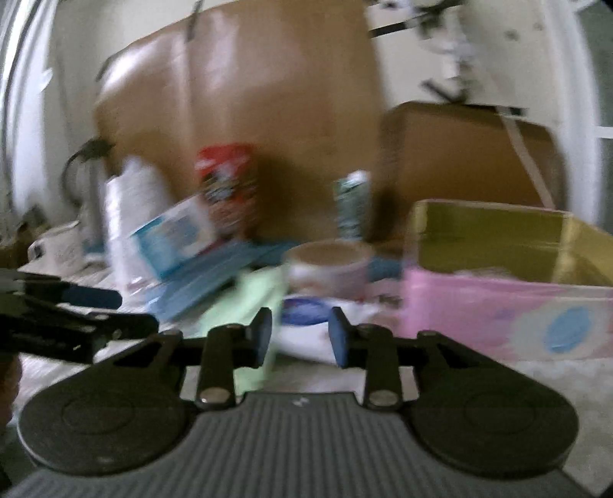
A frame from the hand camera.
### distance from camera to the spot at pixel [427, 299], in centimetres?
That's 18.5 cm.

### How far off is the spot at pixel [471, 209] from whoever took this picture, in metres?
Close to 0.405 m.

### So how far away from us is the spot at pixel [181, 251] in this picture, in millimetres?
I'd estimate 296 mm.

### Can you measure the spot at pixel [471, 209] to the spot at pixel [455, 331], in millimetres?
Roughly 305 mm.

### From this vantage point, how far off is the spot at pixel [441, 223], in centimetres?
43.4 cm.

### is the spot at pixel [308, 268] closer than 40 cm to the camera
yes

